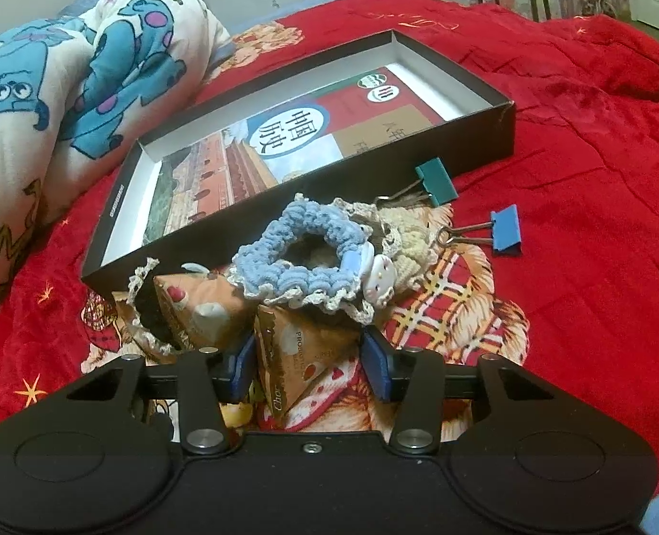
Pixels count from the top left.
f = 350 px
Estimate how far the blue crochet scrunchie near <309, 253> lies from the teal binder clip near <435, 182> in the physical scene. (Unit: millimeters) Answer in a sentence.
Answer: The blue crochet scrunchie near <309, 253> lies at a distance from the teal binder clip near <435, 182> of about 93 mm.
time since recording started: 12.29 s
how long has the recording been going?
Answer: it's been going for 12.29 seconds.
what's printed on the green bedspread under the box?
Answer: the bedspread is red, not green, with some gold stars on it
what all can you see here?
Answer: there's an open box with a book in it, a scrunchie, two binder clips, some wrapped packets, patterned fabric, a bedspread and a black gripper.
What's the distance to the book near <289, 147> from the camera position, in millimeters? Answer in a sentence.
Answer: Relative to the camera, the book near <289, 147> sits at a depth of 290 mm.
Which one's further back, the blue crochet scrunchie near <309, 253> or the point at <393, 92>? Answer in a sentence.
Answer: Of the blue crochet scrunchie near <309, 253> and the point at <393, 92>, the more distant from the viewpoint is the point at <393, 92>.
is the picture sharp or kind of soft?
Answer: it's a bit soft and grainy, but the main things are still easy to make out.
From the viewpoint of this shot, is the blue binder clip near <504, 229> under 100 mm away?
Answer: no
